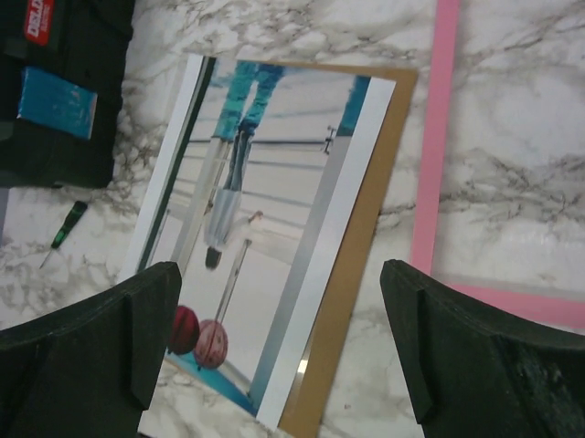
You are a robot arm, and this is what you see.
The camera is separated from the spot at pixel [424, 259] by 326 mm.
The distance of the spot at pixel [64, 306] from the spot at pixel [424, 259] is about 553 mm.
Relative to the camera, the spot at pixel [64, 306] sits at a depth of 568 mm.
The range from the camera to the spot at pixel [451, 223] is 341 mm.
